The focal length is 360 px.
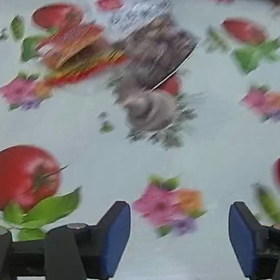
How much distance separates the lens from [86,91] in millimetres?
364

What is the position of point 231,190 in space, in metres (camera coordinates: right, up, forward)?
(0.078, -0.044, 0.302)

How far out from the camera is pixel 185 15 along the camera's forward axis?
484mm

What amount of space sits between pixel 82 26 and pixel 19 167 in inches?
8.01

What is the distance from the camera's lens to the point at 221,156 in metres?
0.326

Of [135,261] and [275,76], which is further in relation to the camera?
[275,76]

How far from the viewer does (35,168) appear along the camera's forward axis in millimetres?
295

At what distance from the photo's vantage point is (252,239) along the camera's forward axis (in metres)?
0.104

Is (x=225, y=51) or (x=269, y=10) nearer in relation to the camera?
(x=225, y=51)

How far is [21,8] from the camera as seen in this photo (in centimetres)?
45.6

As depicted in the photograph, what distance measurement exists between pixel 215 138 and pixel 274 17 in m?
0.298

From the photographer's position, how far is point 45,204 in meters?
0.273

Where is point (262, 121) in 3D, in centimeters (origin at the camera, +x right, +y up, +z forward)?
(12.8, 1.9, 36.3)

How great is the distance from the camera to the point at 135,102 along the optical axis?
361 mm

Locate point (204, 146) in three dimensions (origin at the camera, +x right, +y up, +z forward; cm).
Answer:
(6.0, -0.6, 33.3)

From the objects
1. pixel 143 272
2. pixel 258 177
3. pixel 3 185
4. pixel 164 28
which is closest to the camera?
pixel 143 272

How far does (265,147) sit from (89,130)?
17.0 cm

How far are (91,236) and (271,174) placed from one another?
9.94 inches

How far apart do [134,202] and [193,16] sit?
313 millimetres

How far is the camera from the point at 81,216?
0.886ft

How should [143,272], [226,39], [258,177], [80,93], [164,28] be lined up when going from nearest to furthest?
1. [143,272]
2. [258,177]
3. [80,93]
4. [164,28]
5. [226,39]

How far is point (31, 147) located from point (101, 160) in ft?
0.208

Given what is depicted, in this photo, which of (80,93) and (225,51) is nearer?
(80,93)
